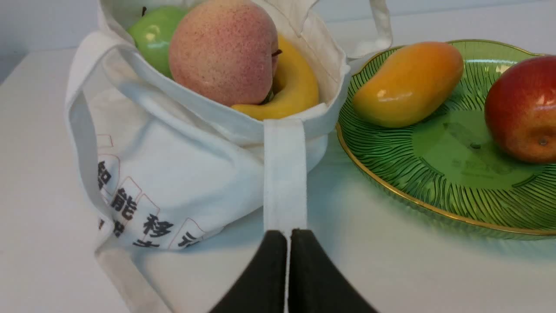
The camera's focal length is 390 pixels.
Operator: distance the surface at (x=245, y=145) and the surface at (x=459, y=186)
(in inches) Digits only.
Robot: 6.8
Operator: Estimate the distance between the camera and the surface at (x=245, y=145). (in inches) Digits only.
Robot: 10.0
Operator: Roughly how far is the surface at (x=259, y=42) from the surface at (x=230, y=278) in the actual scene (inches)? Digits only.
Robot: 6.3
